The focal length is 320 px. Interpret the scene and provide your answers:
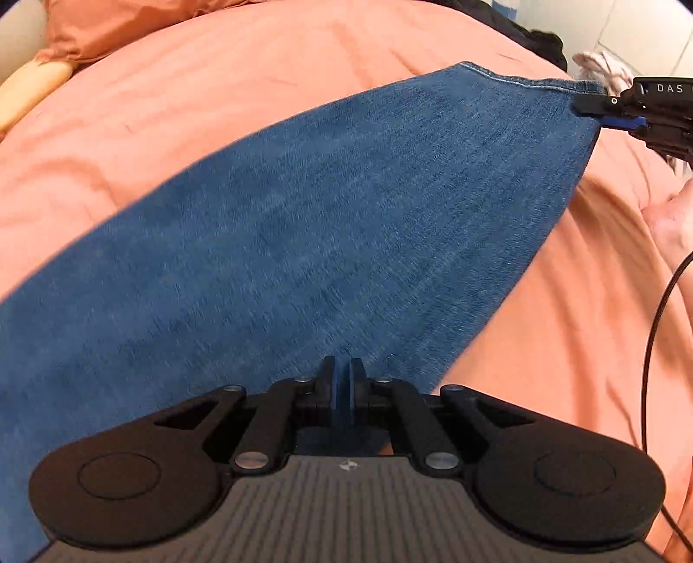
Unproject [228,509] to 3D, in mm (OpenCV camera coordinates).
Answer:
(-24, 39, 44)

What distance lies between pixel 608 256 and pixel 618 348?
0.262ft

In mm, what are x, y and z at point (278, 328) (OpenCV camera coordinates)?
(-40, 18, 152)

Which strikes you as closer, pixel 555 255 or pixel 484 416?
pixel 484 416

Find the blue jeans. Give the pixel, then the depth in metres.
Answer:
(303,225), 0.177 metres

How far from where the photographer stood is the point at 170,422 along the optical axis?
7.2 centimetres

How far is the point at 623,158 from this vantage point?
1.082 feet

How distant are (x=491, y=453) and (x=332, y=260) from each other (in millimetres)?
128

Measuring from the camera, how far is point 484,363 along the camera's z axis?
0.163 m

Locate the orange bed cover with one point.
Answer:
[217, 87]

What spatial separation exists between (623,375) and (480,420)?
18.0 cm

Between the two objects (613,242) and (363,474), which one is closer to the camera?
(363,474)

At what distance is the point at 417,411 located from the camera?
82mm

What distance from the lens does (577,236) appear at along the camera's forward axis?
0.210m

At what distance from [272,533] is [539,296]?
0.195 metres

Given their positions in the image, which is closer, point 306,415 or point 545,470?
point 545,470

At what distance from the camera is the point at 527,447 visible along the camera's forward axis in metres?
0.060

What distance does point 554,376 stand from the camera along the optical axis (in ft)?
0.535

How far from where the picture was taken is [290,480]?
0.179ft
